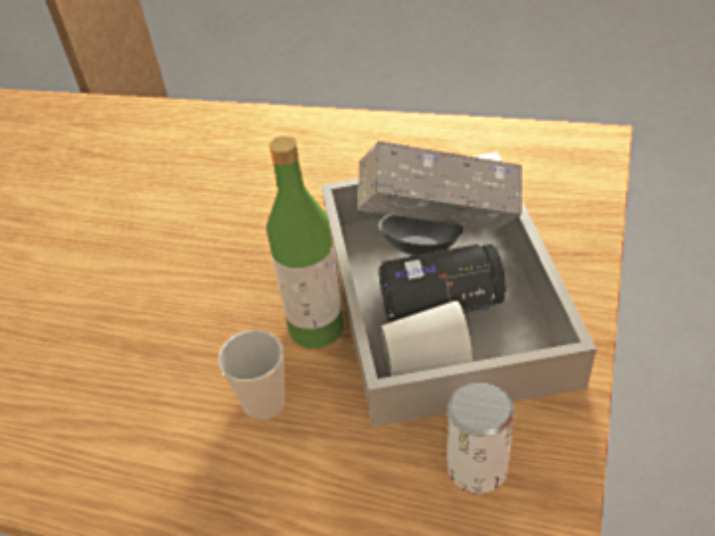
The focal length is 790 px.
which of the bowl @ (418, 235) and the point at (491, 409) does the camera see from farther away The bowl @ (418, 235).
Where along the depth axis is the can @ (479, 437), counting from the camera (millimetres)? Around 787 mm.
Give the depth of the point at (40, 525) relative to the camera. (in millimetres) Around 875 mm.
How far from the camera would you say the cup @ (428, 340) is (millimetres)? Around 928 mm.
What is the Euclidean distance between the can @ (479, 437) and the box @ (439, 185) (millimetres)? Around 363 mm.
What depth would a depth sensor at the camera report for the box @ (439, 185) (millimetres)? Around 1025 mm.
